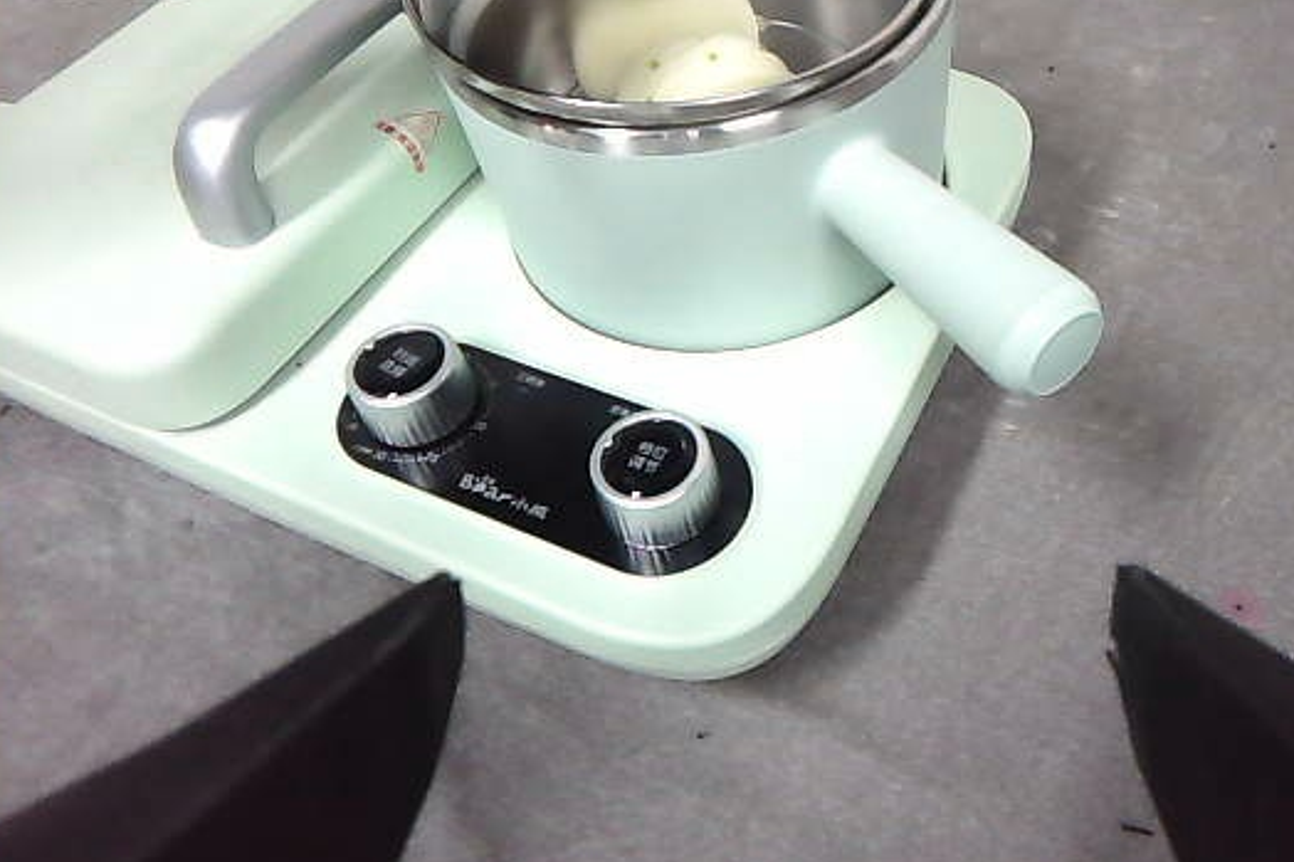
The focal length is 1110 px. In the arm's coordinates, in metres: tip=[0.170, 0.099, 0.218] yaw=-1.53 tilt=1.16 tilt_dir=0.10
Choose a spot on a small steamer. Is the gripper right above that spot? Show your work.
Small steamer: pixel (714, 221)
Where the gripper would land: below the image
Error right in the image ≈ -0.031 m
Error up in the image ≈ 0.173 m
Image right, in the arm's axes = (cos(yaw), sin(yaw)) = (cos(-1.53), sin(-1.53)) = (0.041, -0.999)
Image up, in the arm's axes = (-sin(yaw), cos(yaw)) = (0.999, 0.041)
Move = error right × image right + error up × image up = -0.031 × (0.041, -0.999) + 0.173 × (0.999, 0.041) = (0.172, 0.038) m
Goal = tip + move = (0.170, 0.099) + (0.172, 0.038) = (0.342, 0.137) m
Distance to move = √(0.172² + 0.038²) = 0.176 m
Lined up (within 0.02 m)? 0.176 ≥ 0.02, so no
